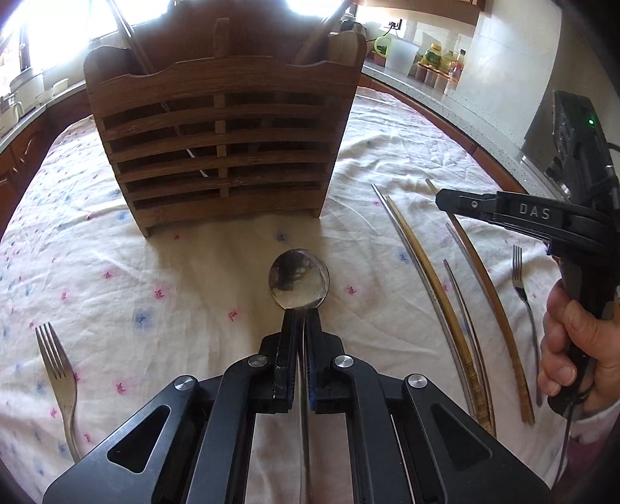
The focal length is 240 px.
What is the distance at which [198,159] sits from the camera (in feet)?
0.402

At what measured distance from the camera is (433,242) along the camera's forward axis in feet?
0.629

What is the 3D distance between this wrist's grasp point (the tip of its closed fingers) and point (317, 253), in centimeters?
5.1

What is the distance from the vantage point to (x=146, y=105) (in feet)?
0.278

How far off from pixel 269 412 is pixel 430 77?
1.188 m

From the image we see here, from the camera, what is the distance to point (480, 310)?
153 mm

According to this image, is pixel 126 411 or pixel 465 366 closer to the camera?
pixel 126 411

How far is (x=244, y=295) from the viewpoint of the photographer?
0.139 metres

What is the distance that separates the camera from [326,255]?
0.166m

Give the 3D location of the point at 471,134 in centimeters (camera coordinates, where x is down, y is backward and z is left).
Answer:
(-27.2, -38.5, -39.2)

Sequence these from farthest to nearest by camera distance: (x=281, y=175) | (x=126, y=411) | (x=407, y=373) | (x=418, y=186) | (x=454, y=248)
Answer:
(x=418, y=186) > (x=454, y=248) > (x=281, y=175) > (x=407, y=373) > (x=126, y=411)

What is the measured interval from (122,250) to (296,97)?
156mm

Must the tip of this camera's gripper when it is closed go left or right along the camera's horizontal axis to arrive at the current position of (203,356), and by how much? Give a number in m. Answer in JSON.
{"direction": "left", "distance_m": 0.051}

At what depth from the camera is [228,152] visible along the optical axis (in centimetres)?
12.6

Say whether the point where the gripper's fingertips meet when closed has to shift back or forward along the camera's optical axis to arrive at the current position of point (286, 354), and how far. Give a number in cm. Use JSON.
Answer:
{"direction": "back", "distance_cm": 4.6}

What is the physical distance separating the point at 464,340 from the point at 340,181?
0.177 m

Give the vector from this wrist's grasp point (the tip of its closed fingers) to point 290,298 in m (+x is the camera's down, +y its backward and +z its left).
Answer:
(-0.009, -0.006, 0.004)

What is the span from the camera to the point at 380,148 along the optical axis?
28.5cm

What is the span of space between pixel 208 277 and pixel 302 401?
9.2 cm

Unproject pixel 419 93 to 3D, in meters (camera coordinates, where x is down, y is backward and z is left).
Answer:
(-0.441, -0.483, -0.331)

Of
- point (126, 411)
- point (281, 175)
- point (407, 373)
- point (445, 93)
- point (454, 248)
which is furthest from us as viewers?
point (445, 93)

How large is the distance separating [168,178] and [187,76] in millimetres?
67

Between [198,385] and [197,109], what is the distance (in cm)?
12.4

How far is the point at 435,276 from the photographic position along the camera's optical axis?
0.165m

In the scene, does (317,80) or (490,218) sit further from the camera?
(490,218)

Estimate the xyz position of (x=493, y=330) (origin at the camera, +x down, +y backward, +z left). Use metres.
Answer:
(0.063, -0.142, -0.162)

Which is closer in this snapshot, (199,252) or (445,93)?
(199,252)
